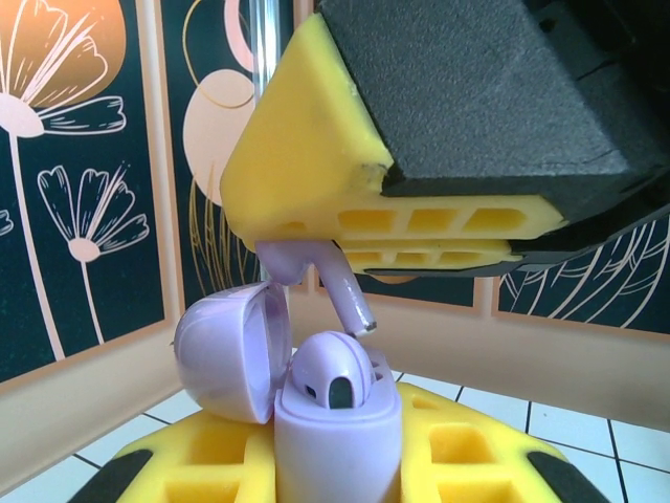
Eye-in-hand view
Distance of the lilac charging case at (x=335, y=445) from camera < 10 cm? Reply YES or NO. YES
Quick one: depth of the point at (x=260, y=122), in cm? 7.7 cm
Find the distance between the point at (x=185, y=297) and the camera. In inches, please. 27.6 in
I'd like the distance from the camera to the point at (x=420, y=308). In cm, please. 76.2 cm
